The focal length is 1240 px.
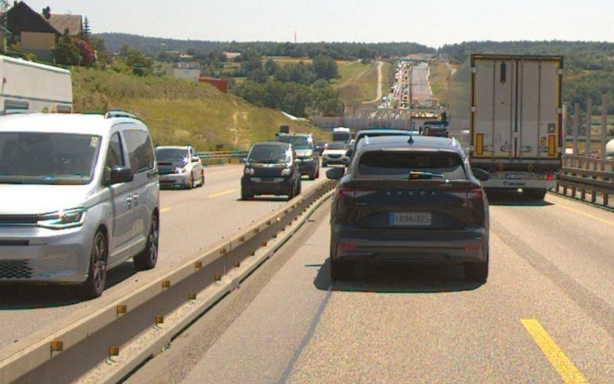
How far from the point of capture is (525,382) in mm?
8089

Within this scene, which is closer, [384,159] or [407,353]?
[407,353]

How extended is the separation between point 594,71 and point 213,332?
1010 inches

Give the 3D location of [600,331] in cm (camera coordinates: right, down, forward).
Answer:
(244, 111, 1022)

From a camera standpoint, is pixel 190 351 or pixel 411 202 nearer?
pixel 190 351

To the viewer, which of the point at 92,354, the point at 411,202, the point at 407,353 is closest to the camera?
the point at 92,354

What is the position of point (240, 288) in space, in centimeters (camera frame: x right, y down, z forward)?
(-69, 98, 1348)

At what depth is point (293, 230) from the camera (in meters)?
20.9

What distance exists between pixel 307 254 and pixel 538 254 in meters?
3.32

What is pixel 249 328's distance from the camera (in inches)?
416

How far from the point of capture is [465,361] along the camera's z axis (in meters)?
8.87

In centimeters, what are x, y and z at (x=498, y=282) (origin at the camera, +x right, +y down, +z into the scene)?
(216, 98, 1398)

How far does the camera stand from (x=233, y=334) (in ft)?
33.1

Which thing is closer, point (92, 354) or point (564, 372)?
point (92, 354)

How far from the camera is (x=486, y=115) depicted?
1347 inches

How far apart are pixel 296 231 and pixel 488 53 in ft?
46.1

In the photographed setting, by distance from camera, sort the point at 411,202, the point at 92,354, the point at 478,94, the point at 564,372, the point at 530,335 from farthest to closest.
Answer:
the point at 478,94 > the point at 411,202 > the point at 530,335 > the point at 564,372 > the point at 92,354

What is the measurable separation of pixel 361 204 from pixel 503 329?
10.5ft

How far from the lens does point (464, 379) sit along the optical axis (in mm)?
8144

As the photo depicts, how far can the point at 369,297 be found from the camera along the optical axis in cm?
1274

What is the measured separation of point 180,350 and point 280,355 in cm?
79

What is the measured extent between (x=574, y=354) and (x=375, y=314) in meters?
2.57

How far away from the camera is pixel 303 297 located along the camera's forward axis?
1260cm
